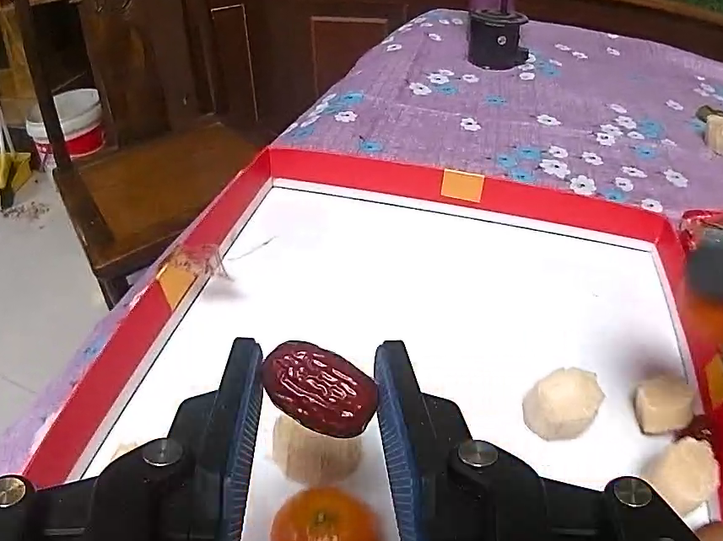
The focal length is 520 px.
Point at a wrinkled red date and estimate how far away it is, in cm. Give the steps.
Pixel: (315, 384)
Endpoints: (269, 354), (368, 422)
Apparent span = √((368 − 269)² + (422 − 354)²) = 120 px
Actual span ≈ 2.9 cm
Distance = focal length × actual span ÷ apparent span = 520 × 2.9 ÷ 120 = 12.6 cm
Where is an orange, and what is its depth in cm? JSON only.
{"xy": [324, 532], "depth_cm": 13.5}
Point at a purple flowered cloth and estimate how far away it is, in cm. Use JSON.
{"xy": [596, 115], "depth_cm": 45.1}
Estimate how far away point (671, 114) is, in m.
0.455
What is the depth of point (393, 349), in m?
0.115
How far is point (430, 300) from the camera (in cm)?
25.2
